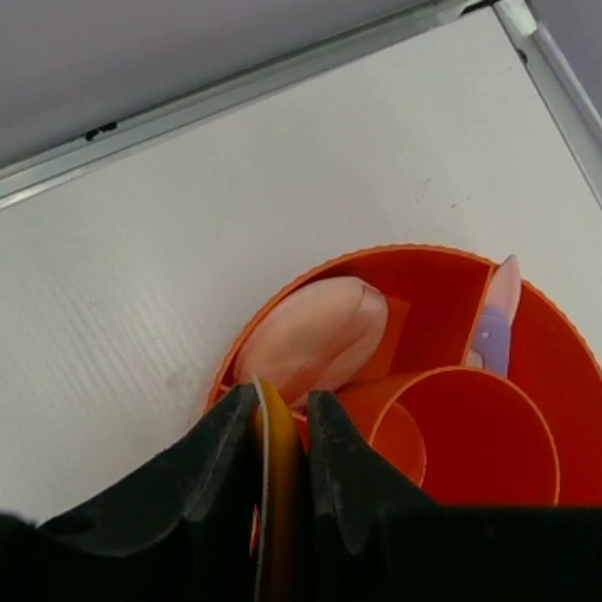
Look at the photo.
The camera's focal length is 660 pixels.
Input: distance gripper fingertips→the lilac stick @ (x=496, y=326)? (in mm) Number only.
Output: 107
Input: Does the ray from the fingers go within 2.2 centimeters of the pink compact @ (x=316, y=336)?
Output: nope
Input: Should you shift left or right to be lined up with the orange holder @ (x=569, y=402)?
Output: right
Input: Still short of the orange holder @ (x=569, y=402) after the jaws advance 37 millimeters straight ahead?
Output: yep
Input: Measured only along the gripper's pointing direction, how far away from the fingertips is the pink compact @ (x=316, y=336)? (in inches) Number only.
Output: 2.0
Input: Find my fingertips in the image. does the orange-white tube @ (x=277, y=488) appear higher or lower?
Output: lower
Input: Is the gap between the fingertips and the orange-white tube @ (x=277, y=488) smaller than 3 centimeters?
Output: nope
